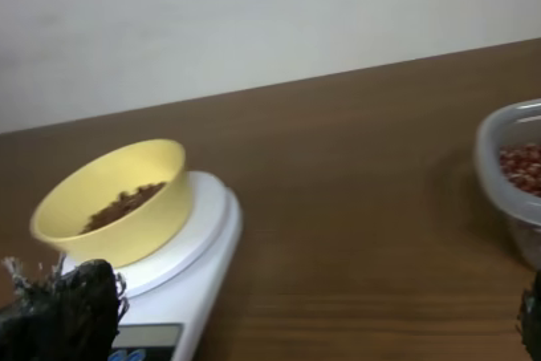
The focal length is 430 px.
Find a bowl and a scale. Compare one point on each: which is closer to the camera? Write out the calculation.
Bowl: at (149, 162), depth ≈ 39.0 cm
Scale: at (175, 276), depth ≈ 31.4 cm
Compare the depths: 31.4 < 39.0
Closer to the camera: scale
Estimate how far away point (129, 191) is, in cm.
39.4
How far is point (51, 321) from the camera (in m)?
0.073
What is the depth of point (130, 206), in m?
0.371
